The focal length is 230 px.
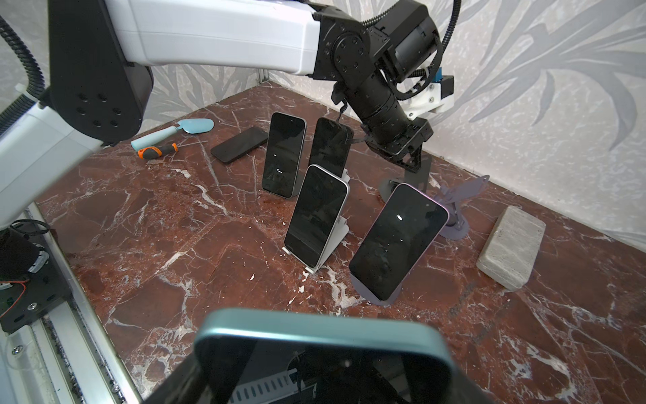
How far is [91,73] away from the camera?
0.183 m

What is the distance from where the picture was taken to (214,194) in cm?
48.2

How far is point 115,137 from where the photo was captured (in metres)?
0.222

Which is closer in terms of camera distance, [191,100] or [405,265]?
[405,265]

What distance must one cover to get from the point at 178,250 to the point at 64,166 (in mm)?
196

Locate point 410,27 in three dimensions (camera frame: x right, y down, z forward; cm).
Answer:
(11.3, -19.5, 26.9)

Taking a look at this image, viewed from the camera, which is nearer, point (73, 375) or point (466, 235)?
point (73, 375)

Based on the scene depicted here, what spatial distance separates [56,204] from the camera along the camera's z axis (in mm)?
445

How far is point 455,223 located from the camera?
456 mm

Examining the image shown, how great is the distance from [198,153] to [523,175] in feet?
2.590

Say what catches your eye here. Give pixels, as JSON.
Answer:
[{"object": "teal phone", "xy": [322, 356]}]

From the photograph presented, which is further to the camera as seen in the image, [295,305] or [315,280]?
[315,280]

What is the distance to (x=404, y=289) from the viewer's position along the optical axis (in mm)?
373

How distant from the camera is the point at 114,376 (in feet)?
0.934

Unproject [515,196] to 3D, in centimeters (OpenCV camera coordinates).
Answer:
(46.2, -1.7, 52.1)

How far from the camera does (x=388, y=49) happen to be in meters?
0.275

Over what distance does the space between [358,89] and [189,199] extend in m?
0.383

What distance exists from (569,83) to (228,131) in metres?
0.747
